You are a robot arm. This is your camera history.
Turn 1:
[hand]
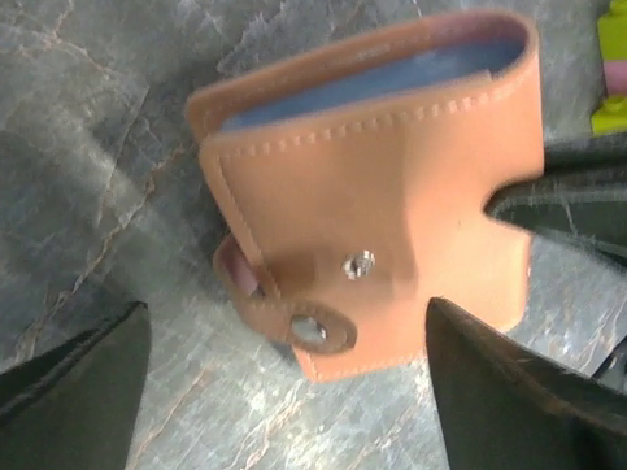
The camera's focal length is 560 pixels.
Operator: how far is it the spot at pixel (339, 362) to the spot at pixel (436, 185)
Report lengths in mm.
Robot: 63 millimeters
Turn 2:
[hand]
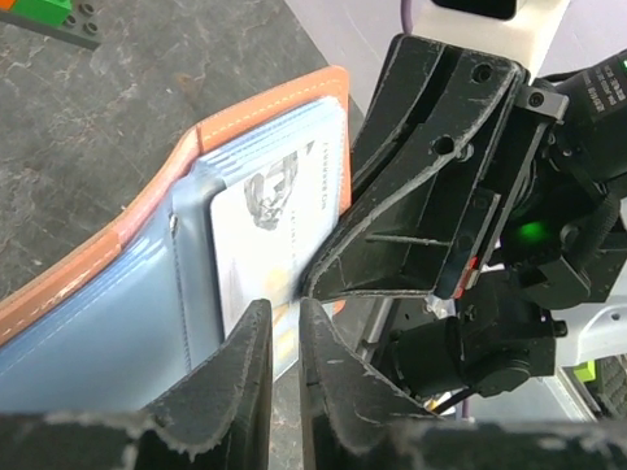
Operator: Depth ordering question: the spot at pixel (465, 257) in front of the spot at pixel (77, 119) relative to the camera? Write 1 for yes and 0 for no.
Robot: 1
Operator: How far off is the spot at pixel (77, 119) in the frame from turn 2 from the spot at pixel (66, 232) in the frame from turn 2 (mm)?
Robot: 82 millimeters
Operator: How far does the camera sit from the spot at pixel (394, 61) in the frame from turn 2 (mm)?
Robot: 237 millimeters
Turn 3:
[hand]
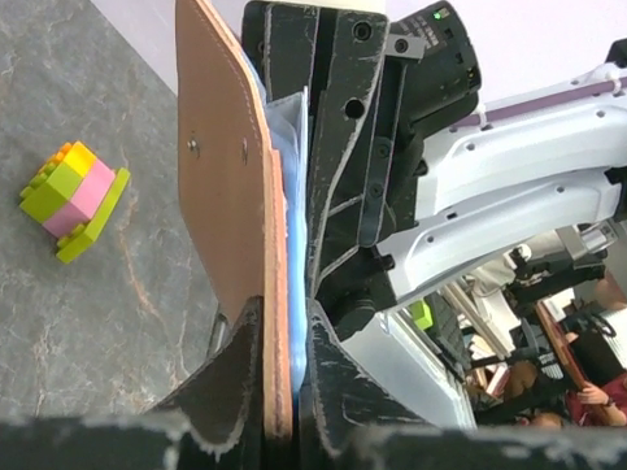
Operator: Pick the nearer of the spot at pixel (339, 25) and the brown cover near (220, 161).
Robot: the brown cover near (220, 161)
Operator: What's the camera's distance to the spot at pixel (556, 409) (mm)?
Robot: 3235 millimeters
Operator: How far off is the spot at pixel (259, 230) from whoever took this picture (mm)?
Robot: 125 millimeters
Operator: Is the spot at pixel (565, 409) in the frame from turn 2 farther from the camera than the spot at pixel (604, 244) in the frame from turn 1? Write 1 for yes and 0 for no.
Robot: 1
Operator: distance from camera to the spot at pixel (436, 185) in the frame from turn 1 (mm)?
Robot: 136 millimeters
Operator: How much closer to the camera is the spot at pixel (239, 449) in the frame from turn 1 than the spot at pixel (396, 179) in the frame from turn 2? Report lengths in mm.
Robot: 30 millimeters
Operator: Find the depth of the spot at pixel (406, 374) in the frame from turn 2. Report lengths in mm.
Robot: 488 millimeters
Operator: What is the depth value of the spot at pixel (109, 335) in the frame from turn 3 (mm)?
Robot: 380 millimeters
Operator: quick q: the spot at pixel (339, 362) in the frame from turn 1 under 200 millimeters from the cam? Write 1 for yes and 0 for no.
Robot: 1
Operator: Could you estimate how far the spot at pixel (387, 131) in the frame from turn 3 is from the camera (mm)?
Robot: 263 millimeters
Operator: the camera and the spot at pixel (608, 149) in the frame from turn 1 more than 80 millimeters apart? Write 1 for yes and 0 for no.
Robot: 1
